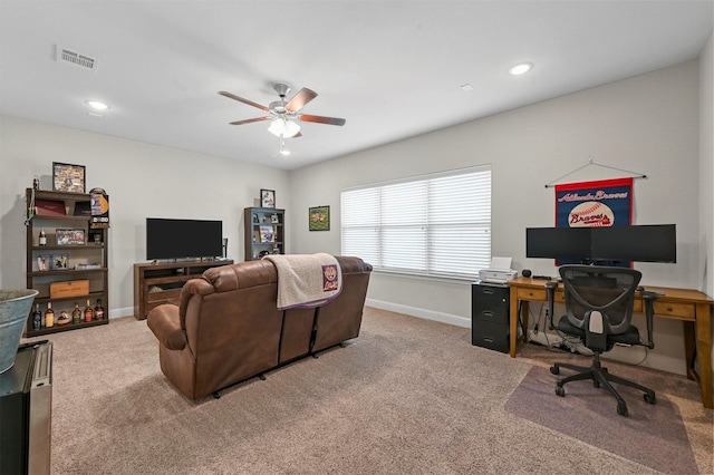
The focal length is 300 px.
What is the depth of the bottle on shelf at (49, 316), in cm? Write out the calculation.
Edges: (48, 301), (49, 327)
Physical size ~ 32.2 cm
Apparent size = sqrt((49 - 48)**2 + (327 - 301)**2) = 26 px
Distance from the camera = focal length * physical size / apparent size = 300 * 32.2 / 26 = 371.5 cm
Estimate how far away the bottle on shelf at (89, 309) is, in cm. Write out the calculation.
Edges: (88, 299), (88, 322)
Physical size ~ 30.9 cm
Apparent size = 322 - 299 = 23 px
Distance from the camera = focal length * physical size / apparent size = 300 * 30.9 / 23 = 403.0 cm
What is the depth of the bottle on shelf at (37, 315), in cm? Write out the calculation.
Edges: (36, 303), (36, 330)
Physical size ~ 32.7 cm
Apparent size = 330 - 303 = 27 px
Distance from the camera = focal length * physical size / apparent size = 300 * 32.7 / 27 = 363.3 cm
